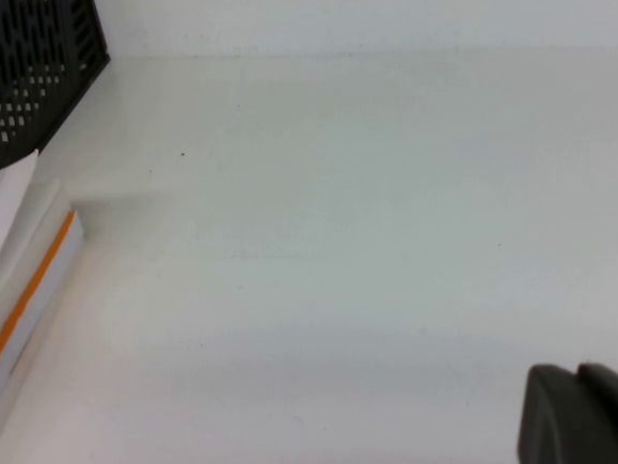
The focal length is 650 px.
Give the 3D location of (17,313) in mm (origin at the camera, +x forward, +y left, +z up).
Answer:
(317, 141, -40)

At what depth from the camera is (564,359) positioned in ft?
1.004

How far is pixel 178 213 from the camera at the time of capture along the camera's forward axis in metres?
0.413

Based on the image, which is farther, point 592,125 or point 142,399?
point 592,125

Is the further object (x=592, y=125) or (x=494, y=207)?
(x=592, y=125)

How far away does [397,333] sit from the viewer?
12.80 inches

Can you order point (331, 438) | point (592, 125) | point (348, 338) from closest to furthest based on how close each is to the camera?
point (331, 438)
point (348, 338)
point (592, 125)

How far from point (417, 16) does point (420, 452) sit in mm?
386

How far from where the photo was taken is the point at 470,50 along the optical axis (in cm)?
55.7

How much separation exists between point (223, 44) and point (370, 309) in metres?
0.333

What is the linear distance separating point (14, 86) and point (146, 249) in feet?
0.526

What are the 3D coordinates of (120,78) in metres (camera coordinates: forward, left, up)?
(0.563, 0.162, 0.132)

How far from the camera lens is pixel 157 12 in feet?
1.847

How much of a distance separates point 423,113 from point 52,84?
0.280 metres

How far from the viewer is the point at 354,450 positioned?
0.277 meters

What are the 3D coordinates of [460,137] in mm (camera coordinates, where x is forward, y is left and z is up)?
(456, -107, 66)

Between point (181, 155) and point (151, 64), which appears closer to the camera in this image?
point (181, 155)

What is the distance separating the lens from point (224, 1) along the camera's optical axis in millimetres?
551

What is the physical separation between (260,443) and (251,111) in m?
0.289

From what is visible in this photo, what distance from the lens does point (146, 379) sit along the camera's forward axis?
31.5 centimetres

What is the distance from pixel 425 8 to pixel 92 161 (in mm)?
293

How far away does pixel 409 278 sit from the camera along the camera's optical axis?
0.354 m

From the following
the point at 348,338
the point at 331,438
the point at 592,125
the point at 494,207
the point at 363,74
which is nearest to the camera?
the point at 331,438
